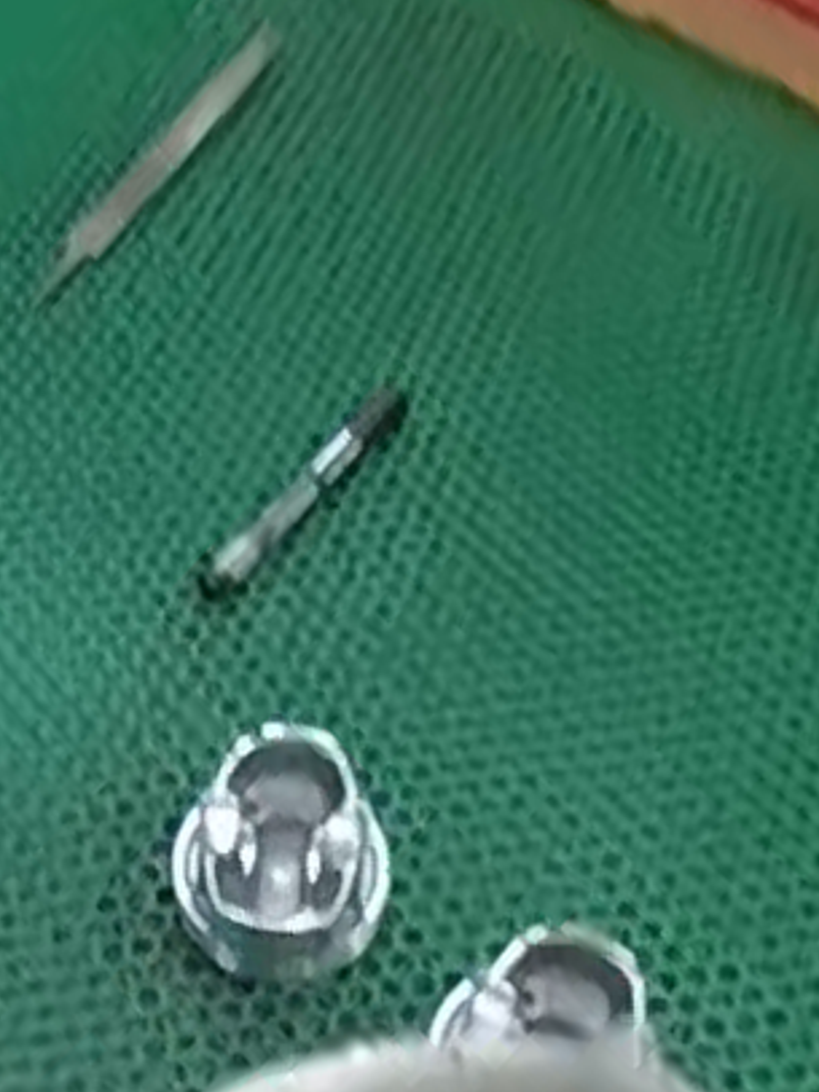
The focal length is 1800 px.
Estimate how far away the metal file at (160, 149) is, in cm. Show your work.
Edge pixels: (276, 33), (38, 295)
Actual size across the view ≈ 18.7 cm
Size in pixels = √((276 − 38)² + (295 − 33)²) = 354 px
Depth = focal length × actual size / size in pixels = 1800 × 18.7 / 354 = 95.1 cm
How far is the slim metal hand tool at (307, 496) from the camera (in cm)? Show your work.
Edge pixels: (204, 593), (404, 393)
Actual size across the view ≈ 12.7 cm
Size in pixels = √((404 − 204)² + (593 − 393)²) = 283 px
Depth = focal length × actual size / size in pixels = 1800 × 12.7 / 283 = 80.8 cm
